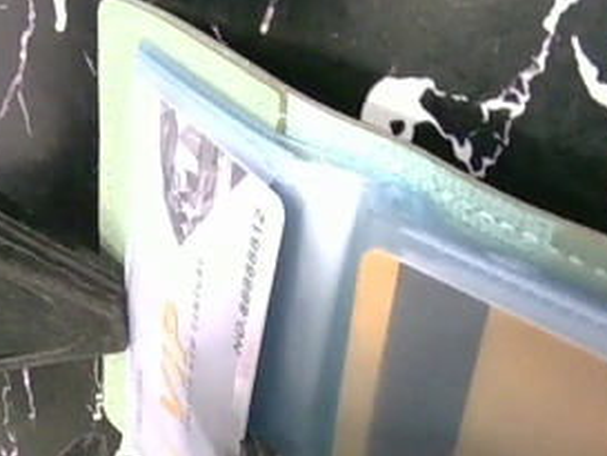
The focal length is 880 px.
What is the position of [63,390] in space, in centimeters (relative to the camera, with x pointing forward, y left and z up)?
(23.4, 6.7, -4.5)

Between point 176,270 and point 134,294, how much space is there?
0.99 inches

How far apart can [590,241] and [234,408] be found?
0.065 metres

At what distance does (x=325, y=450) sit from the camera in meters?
0.134

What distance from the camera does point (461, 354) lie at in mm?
113

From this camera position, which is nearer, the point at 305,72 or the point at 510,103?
the point at 510,103

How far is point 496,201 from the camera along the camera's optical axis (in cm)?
11.0

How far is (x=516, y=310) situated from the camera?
106mm

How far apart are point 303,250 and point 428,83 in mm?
28

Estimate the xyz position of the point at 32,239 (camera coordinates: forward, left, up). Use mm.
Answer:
(175, 56, -2)

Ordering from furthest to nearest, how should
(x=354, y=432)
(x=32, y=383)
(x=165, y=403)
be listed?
1. (x=32, y=383)
2. (x=165, y=403)
3. (x=354, y=432)

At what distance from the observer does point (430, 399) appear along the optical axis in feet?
0.387

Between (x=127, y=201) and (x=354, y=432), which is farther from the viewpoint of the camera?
(x=127, y=201)

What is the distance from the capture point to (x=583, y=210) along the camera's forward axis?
0.372 ft

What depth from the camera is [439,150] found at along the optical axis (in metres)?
0.126

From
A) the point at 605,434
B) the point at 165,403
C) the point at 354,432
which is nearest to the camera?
the point at 605,434

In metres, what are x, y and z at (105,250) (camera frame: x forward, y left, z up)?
(0.186, 0.043, -0.005)

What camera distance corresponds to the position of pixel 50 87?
19.3cm

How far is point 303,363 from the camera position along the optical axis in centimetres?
13.2

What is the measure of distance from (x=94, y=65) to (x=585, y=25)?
0.102 m

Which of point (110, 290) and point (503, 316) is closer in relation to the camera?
point (503, 316)

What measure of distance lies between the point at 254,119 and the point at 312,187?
1.8cm

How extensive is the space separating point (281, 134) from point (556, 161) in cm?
3.8
